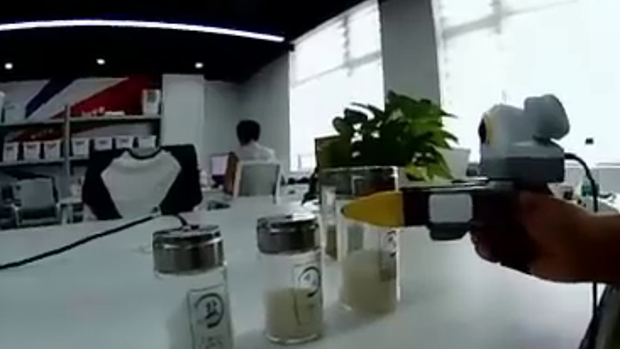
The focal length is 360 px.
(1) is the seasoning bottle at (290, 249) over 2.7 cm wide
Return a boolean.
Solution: True
